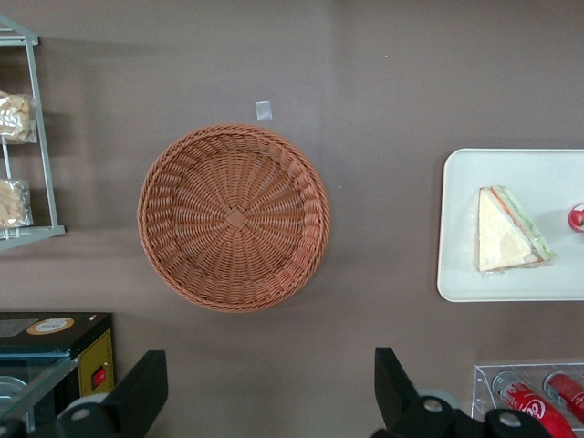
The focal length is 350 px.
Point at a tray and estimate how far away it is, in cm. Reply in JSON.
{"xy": [544, 177], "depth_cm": 59.8}
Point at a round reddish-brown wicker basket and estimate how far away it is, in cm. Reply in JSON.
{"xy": [234, 216], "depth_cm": 58.5}
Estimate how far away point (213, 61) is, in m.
0.565
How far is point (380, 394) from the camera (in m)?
0.138
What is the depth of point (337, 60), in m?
0.568
